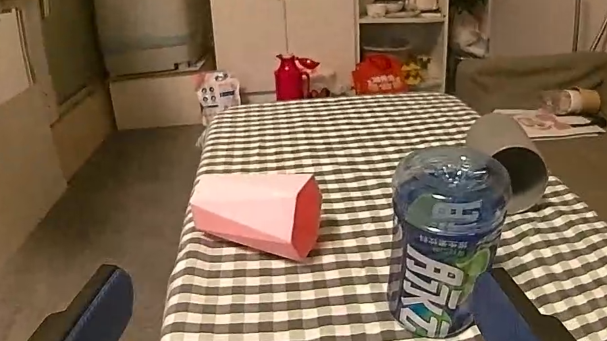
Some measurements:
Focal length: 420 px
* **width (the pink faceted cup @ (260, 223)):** 60 millimetres
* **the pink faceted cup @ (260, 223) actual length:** 110 millimetres
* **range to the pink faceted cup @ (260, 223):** 311 millimetres
